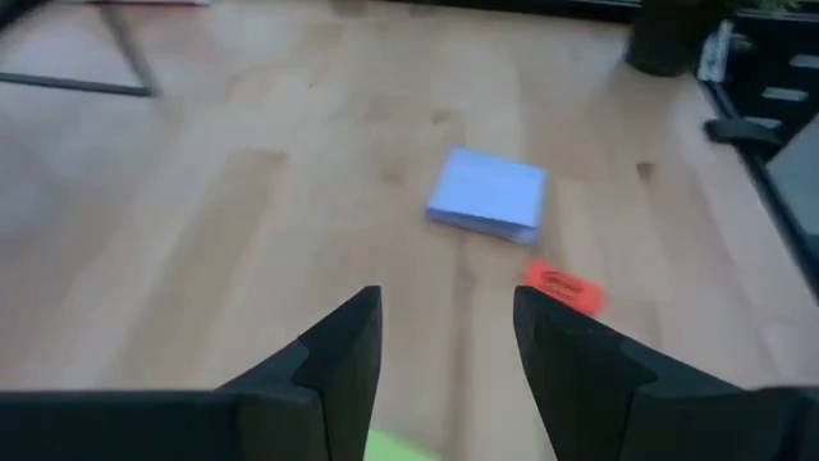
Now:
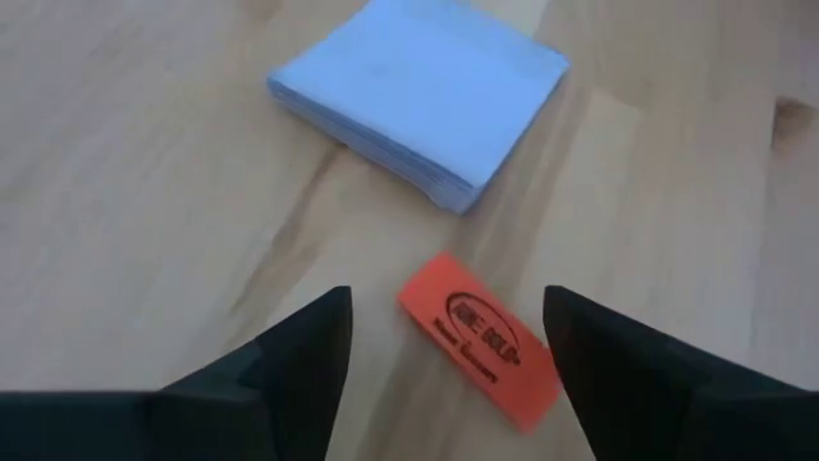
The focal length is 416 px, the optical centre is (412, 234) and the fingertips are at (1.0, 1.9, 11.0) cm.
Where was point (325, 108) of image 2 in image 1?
[457, 213]
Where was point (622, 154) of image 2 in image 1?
[582, 202]
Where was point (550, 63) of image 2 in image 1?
[537, 172]
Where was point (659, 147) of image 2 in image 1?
[596, 196]
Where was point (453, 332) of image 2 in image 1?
[550, 287]
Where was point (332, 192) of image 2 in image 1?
[471, 250]
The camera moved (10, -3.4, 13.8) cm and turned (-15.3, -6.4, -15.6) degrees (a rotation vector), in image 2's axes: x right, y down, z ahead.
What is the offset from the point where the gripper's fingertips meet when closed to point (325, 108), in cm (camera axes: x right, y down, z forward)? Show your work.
Same point in image 1: (457, 213)
Lens distortion: small
Corrected for the turn = (457, 213) rotated by (15.3, 6.4, 15.6) degrees = (528, 118)
Disparity in x = 528 - 325 = 203 px
Pixels from centre = 528 - 412 = 116 px
Depth = (focal length * move right - pixels from centre * move ahead) / disparity = (416 * 10 - 116 * 13.8) / 203 = (4160 - 1600.8) / 203 = 2559.2 / 203 = 12.6 cm
Right of the camera = (x - centre x) * depth / focal length = (325 - 412) * 12.6 / 416 = -2.6 cm
Down from the camera = (y - centre y) * depth / focal length = (108 - 234) * 12.6 / 416 = -3.8 cm
From the fingertips = (right, down, depth) - fingertips = (-2.6, -3.8, 12.6) - (1.0, 1.9, 11.0) = (-3.6, -5.7, 1.6) cm
If I closed now, would that point be between the fingertips? no
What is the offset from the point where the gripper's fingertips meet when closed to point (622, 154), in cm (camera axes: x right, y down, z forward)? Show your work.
Same point in image 1: (582, 202)
Lens distortion: small
Corrected for the turn = (582, 202) rotated by (15.3, 6.4, 15.6) degrees = (666, 141)
Disparity in x = 666 - 622 = 44 px
Pixels from centre = 666 - 412 = 254 px
Depth = (focal length * move right - pixels from centre * move ahead) / disparity = (416 * 10 - 254 * 13.8) / 44 = (4160 - 3505.2) / 44 = 654.8 / 44 = 14.9 cm
Right of the camera = (x - centre x) * depth / focal length = (622 - 412) * 14.9 / 416 = 7.5 cm
Down from the camera = (y - centre y) * depth / focal length = (154 - 234) * 14.9 / 416 = -2.9 cm
From the fingertips = (right, down, depth) - fingertips = (7.5, -2.9, 14.9) - (1.0, 1.9, 11.0) = (6.5, -4.8, 3.9) cm
If I closed now, would that point be between the fingertips? no
